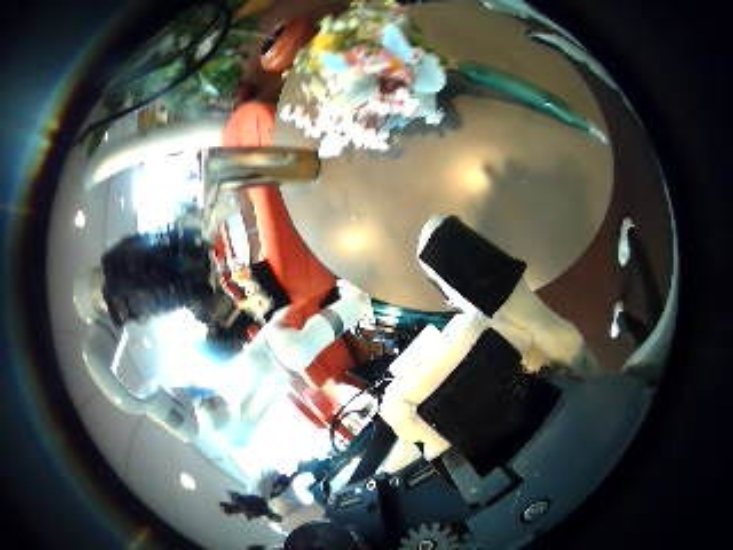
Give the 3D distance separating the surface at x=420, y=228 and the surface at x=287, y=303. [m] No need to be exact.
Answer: ~1.04 m
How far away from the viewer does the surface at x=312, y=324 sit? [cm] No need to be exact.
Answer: 47 cm.
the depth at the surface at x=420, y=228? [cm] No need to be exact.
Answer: I'd estimate 32 cm.
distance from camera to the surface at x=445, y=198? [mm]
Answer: Around 275 mm.
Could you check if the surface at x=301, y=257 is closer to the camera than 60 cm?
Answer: Nope
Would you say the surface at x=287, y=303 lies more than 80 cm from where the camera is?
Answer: Yep
